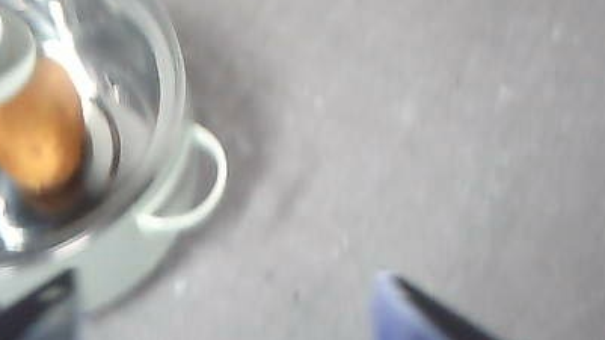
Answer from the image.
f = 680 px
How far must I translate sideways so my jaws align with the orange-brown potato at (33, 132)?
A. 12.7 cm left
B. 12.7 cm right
A
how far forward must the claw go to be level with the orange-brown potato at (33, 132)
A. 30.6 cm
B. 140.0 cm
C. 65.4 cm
A
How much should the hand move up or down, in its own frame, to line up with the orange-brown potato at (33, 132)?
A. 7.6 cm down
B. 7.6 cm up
A
